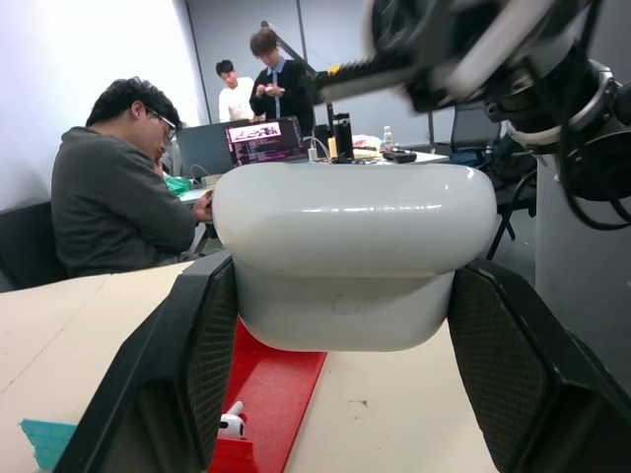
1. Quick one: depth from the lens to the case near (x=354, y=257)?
Approximately 7.5 cm.
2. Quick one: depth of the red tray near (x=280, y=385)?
Approximately 28.6 cm.
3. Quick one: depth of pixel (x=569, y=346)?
Approximately 6.1 cm.
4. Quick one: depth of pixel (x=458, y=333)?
Approximately 8.8 cm.
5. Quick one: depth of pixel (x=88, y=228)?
Approximately 89.8 cm.
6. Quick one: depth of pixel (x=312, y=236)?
Approximately 7.4 cm.
